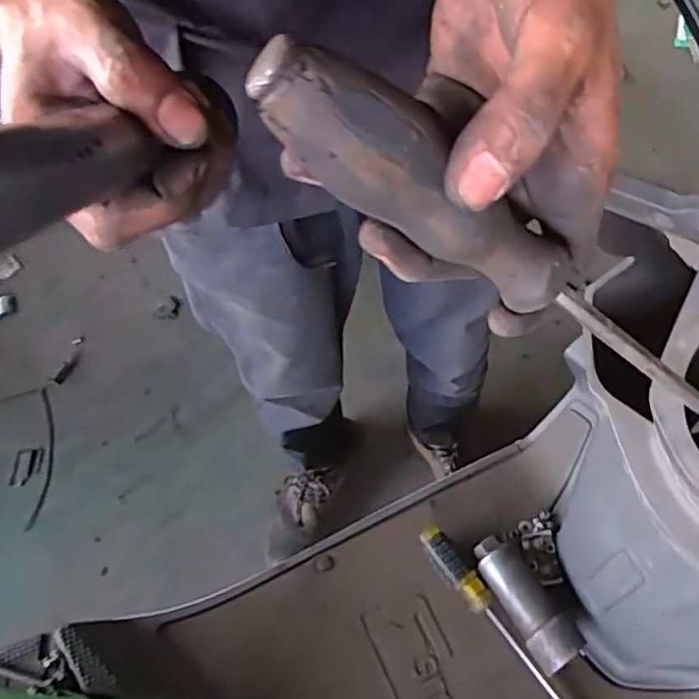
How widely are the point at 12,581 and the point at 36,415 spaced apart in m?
0.31

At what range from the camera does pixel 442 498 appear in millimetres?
786

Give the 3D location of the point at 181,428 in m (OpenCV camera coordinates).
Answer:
(-0.309, 0.148, 1.301)

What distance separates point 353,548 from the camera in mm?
757

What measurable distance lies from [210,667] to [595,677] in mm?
402

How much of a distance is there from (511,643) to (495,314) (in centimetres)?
56.0

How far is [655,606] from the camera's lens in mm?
565

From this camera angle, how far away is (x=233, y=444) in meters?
1.27

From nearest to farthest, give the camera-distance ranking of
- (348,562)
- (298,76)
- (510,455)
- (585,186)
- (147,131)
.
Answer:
(298,76) → (585,186) → (147,131) → (348,562) → (510,455)

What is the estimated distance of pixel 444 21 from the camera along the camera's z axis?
238mm

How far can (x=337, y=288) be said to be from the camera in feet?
2.15

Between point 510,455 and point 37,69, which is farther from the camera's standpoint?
point 510,455

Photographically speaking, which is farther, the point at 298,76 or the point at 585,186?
the point at 585,186

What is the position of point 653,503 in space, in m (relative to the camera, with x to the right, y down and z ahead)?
(0.186, 0.095, 0.371)

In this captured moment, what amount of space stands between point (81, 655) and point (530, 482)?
0.51 m

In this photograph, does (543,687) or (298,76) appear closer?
(298,76)

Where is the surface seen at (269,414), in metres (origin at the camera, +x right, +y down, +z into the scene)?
(-0.093, 0.080, 0.830)

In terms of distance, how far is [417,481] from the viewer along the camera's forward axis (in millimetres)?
1132

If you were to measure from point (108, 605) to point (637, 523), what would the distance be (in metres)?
0.92

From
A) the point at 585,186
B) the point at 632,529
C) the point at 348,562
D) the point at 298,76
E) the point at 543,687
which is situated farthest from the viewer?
the point at 348,562

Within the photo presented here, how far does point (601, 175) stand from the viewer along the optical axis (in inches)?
8.39

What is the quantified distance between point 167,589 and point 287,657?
20.51 inches

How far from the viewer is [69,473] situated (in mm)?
1275
